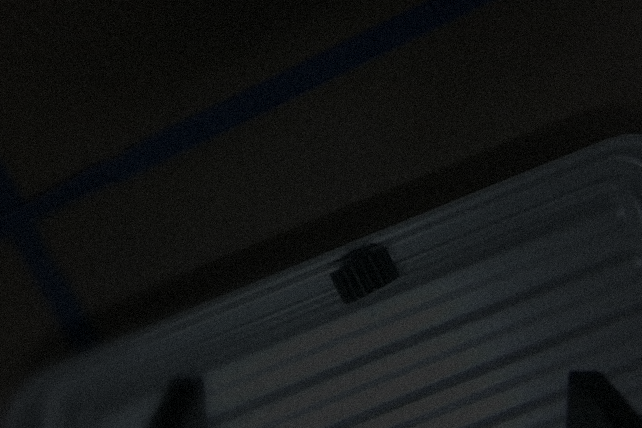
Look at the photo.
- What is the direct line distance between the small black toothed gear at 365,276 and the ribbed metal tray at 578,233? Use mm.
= 77
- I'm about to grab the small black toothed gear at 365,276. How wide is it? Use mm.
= 22
